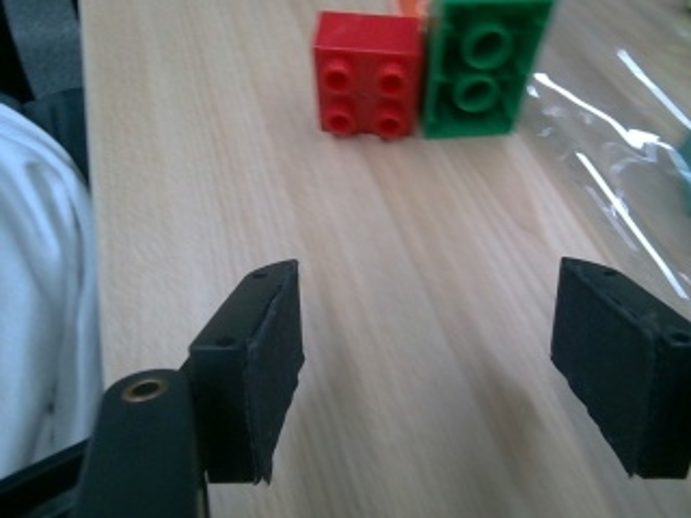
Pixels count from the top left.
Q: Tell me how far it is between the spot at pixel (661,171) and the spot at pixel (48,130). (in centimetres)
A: approx 29.9 cm
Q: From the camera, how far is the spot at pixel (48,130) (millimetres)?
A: It's 273 mm away.
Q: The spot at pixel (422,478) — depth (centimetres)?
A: Depth: 10.3 cm.
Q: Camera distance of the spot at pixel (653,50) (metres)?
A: Looks like 0.180 m.
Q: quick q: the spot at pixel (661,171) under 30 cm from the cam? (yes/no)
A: Yes.
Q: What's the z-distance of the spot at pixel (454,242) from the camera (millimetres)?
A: It's 135 mm away.
